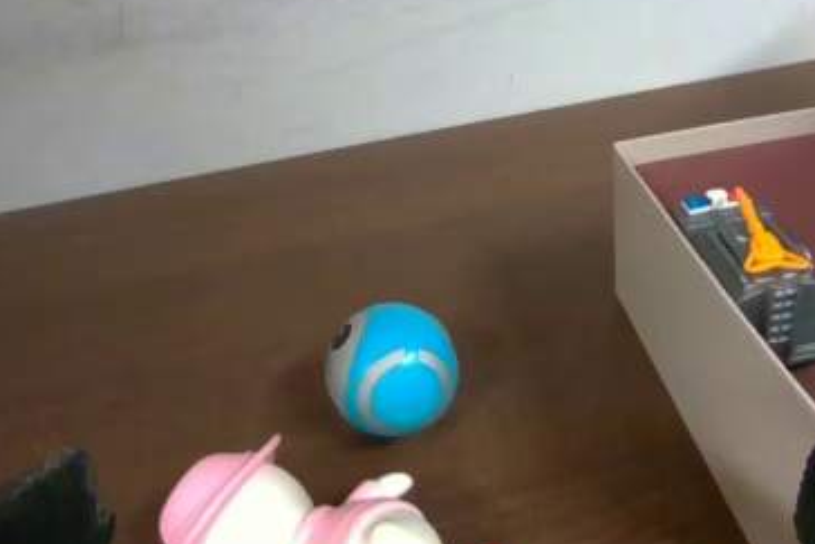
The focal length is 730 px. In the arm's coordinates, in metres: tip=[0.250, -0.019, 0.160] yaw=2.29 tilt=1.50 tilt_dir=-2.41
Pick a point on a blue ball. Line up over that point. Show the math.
Blue ball: at (395, 374)
Where the gripper would land: below the image
Gap right in the image ≈ -0.043 m
Gap up in the image ≈ 0.164 m
Image right, in the arm's axes = (cos(yaw), sin(yaw)) = (cos(2.29), sin(2.29)) = (-0.659, 0.752)
Image up, in the arm's axes = (-sin(yaw), cos(yaw)) = (-0.752, -0.659)
Move = gap right · image right + gap up · image up = -0.043 · (-0.659, 0.752) + 0.164 · (-0.752, -0.659) = (-0.095, -0.140) m
New position = tip + move = (0.250, -0.019) + (-0.095, -0.140) = (0.155, -0.159) m
Length of the move = √((-0.095)² + (-0.140)²) = 0.169 m
Lined up to begin with (within 0.02 m)? 0.169 ≥ 0.02, so no
